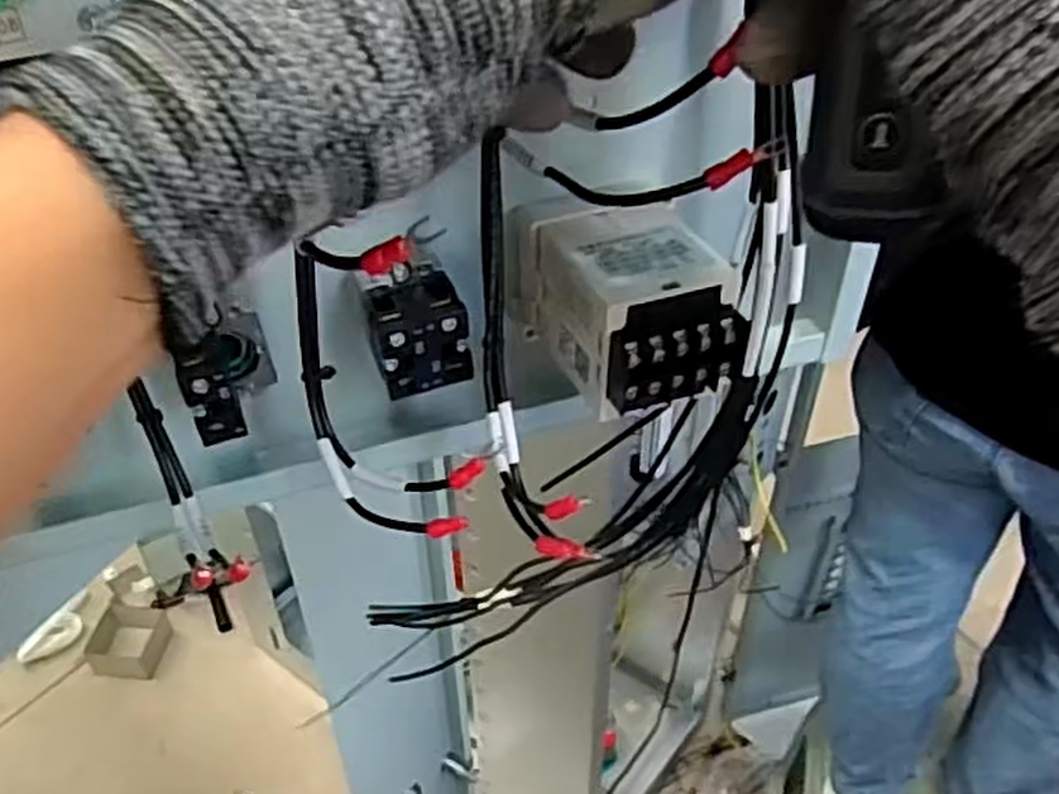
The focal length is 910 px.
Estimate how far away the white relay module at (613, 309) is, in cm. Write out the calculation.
Opposite edges: (513, 314), (737, 314)
Actual size ~ 7.7 cm
Size in pixels = 737 - 513 = 224 px
Distance from the camera = focal length * actual size / size in pixels = 910 * 7.7 / 224 = 31.3 cm
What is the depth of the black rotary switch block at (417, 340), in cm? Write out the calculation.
Opposite edges: (405, 266), (441, 389)
Actual size ~ 4.4 cm
Size in pixels = sqrt((441 - 405)**2 + (389 - 266)**2) = 128 px
Distance from the camera = focal length * actual size / size in pixels = 910 * 4.4 / 128 = 31.3 cm
